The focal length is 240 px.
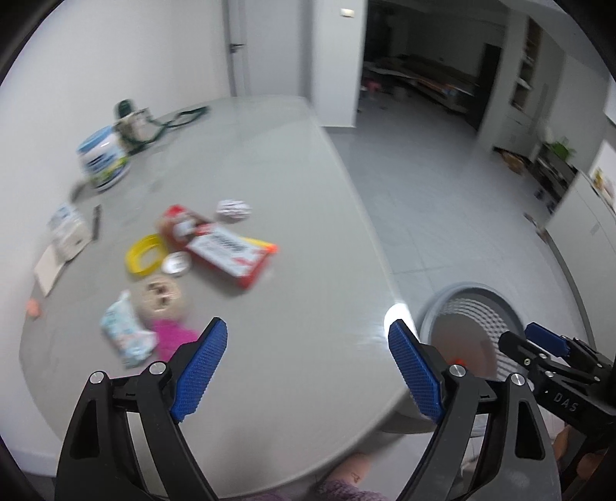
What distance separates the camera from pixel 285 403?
0.230m

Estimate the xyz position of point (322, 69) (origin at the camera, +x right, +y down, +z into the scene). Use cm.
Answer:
(12.1, -168.8, 162.0)

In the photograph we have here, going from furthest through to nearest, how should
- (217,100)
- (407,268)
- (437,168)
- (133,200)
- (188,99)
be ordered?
1. (437,168)
2. (188,99)
3. (407,268)
4. (217,100)
5. (133,200)

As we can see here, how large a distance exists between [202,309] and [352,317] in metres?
0.200

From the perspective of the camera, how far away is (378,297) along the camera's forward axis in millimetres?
311

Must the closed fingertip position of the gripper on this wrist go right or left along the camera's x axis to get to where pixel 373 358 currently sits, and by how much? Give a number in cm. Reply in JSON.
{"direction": "right", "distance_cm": 8.0}

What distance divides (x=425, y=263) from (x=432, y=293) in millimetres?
195

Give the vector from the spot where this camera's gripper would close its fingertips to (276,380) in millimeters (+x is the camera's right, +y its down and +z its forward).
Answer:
(-37, 106, 116)

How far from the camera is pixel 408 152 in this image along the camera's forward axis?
202.7 cm

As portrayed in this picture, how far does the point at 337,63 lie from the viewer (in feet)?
5.137

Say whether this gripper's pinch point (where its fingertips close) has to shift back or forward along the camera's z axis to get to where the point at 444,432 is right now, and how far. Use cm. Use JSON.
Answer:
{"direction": "back", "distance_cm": 8.7}

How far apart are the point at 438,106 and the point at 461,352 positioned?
15.795ft

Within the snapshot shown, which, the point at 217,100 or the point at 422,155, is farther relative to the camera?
the point at 422,155

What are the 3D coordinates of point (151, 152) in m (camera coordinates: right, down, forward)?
(-0.499, -0.338, 0.576)

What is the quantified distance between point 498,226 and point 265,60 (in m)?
2.602

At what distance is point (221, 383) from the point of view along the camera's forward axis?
24.0 centimetres

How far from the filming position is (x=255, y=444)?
19.8cm

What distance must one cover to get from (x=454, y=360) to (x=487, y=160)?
3004mm

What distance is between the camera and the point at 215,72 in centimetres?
147.6

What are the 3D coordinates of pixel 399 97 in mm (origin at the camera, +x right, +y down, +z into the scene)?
(1590, -2798, 3194)

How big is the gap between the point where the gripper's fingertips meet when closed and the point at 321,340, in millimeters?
161

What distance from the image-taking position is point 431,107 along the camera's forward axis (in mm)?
3271

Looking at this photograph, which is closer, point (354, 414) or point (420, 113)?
point (354, 414)

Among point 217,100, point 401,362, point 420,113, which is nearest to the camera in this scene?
point 401,362

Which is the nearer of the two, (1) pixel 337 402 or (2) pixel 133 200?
(1) pixel 337 402

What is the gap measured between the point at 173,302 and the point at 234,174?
322 mm

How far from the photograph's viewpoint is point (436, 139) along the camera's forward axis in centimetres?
232.5
